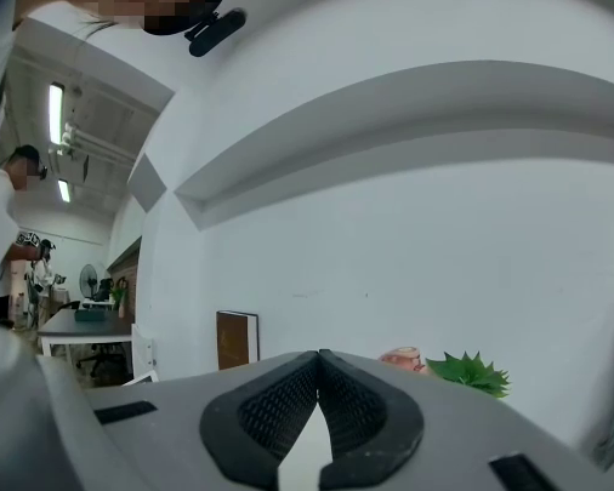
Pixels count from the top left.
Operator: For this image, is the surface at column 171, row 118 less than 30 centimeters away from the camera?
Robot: no
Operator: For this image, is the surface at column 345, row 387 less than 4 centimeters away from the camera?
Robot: no
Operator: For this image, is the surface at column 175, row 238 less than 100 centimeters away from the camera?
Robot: yes
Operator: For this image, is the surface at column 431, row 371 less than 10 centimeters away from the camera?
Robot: no
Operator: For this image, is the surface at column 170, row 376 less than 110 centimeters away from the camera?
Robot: yes
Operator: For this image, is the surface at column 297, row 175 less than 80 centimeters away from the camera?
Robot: yes
